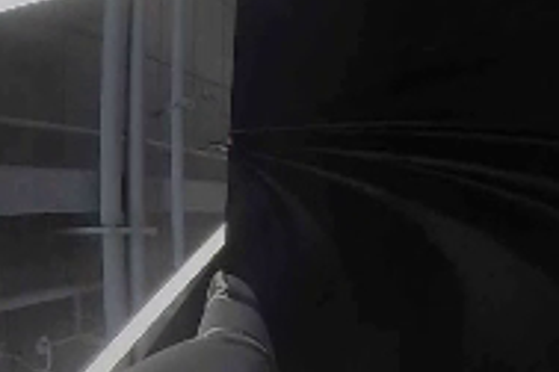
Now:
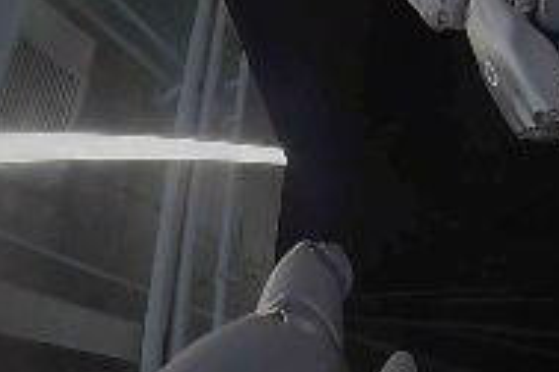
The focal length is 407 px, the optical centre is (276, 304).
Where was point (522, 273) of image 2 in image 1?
[509, 109]
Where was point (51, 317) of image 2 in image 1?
out of view
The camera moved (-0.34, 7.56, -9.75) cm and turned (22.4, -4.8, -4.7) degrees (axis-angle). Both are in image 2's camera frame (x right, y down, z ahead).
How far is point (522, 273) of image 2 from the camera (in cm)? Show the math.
Match in image 1: (509, 109)
Lens distortion: too large to triangulate
Depth ≈ 92.9 cm
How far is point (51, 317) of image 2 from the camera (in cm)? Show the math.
Match in image 1: out of view, so can't triangulate
Depth ≈ 192.6 cm
